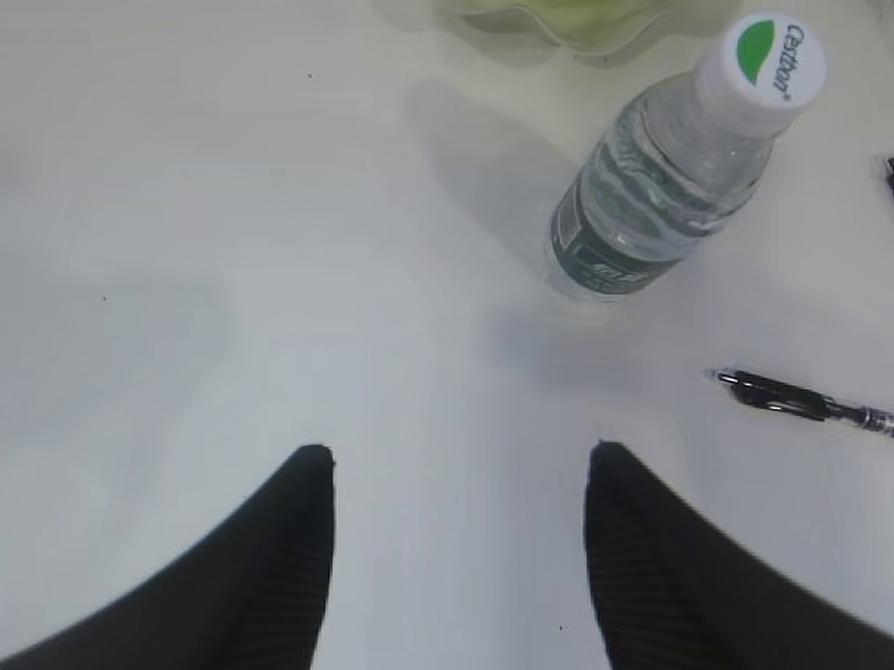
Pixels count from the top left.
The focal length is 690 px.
What direction, left or right, puts the gripper in line with the cap at x=759, y=77?
Right.
Do we move right or left to line up with the black pen at x=759, y=391?
Right.
whats the distance gripper tips -> the bottle at x=678, y=164
6.0 inches.
depth of the black pen at x=759, y=391
13.6 inches.
How much more must the gripper move forward for its fingers to be level with the cap at x=759, y=77?
3.9 inches.
